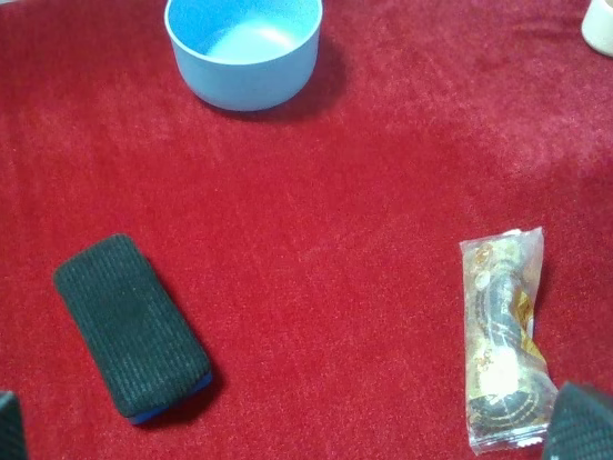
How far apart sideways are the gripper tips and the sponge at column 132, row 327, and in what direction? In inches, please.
My estimate is 3.0 in to the left.
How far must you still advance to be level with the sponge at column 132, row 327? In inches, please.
9.3 in along the approach axis.
